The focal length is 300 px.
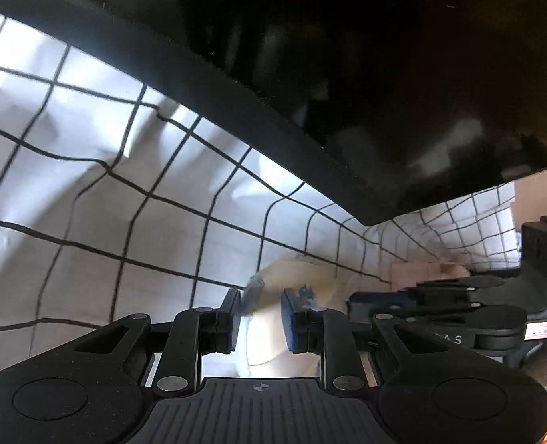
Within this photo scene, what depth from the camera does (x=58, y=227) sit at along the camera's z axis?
3.99 inches

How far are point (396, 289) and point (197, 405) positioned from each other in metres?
0.348

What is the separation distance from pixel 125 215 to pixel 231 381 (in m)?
0.104

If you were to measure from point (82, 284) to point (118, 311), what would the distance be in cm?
2.4

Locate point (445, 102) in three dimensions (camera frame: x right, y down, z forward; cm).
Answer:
(5.7, -3.9, 8.1)

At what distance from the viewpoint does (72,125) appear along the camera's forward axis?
10.2cm

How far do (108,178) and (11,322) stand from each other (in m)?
0.078

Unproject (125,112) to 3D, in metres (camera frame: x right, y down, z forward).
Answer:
(-0.069, -0.052, 0.121)

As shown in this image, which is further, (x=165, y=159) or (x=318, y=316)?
(x=165, y=159)

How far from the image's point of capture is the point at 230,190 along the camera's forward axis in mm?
182

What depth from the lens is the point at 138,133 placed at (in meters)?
0.128

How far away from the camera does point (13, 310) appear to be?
0.077m

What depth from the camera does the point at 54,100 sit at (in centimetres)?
9.6

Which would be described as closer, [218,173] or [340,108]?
[340,108]

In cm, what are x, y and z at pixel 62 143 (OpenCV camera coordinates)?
(-8.7, -3.3, 9.9)

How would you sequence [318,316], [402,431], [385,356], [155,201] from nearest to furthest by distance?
[402,431] → [385,356] → [318,316] → [155,201]

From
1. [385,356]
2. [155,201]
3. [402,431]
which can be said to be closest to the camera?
[402,431]

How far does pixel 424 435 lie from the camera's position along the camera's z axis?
0.041 metres

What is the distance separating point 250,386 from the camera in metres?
0.059

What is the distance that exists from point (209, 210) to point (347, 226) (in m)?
0.162

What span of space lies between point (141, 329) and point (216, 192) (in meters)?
0.108

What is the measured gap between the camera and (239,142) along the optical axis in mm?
174

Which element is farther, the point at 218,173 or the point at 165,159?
the point at 218,173
